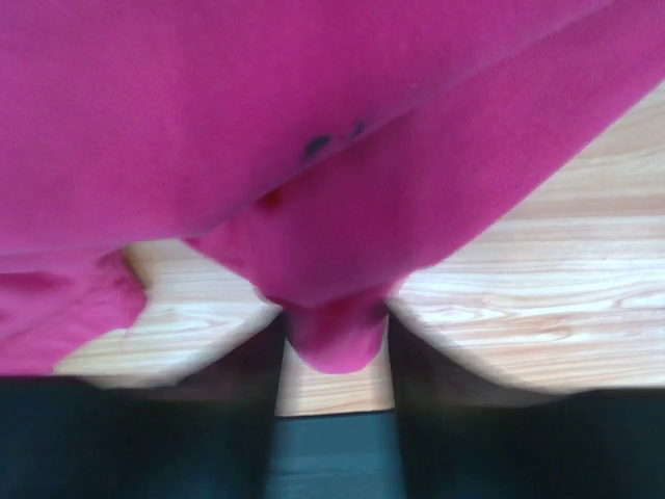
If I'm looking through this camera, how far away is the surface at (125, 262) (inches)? 5.9 in.
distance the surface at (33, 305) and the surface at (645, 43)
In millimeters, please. 197 mm.
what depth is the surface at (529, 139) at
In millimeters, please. 97 mm.
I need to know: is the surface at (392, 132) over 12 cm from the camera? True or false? False.
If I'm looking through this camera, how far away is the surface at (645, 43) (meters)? 0.087 m.
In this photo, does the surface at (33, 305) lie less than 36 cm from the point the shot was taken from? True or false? True.
